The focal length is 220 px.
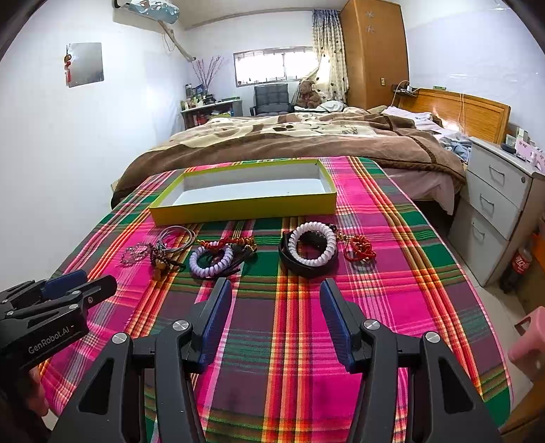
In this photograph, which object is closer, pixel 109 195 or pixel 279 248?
pixel 279 248

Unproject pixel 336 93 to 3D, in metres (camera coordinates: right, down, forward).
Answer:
(0.859, -1.744, 2.469)

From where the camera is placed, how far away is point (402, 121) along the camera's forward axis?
1.15 m

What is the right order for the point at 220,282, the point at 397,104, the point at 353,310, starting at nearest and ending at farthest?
the point at 353,310, the point at 220,282, the point at 397,104

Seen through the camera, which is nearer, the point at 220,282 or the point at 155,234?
the point at 220,282

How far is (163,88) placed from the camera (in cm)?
195.0

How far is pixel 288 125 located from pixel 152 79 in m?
1.83

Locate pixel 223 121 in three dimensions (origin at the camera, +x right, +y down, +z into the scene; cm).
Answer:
(-42.1, -86.0, 167.7)

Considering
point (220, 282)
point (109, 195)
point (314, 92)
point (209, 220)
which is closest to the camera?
point (220, 282)

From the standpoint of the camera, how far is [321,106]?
7.975 feet

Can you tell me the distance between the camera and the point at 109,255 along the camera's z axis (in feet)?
0.85

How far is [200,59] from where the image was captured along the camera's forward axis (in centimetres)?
235.6

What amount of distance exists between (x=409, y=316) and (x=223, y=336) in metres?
0.16

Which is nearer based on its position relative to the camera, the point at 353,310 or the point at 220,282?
the point at 353,310

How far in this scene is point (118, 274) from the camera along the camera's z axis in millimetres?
223

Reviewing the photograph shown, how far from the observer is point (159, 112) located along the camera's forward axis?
1.95 metres

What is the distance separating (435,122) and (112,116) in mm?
2639

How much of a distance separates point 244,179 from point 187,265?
0.23 metres

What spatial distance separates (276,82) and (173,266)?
121.53 inches

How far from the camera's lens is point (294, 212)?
0.29 m

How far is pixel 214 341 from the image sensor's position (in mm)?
78

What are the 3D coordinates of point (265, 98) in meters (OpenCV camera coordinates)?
(-0.098, -1.660, 2.566)

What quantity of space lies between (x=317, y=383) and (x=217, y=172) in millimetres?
395
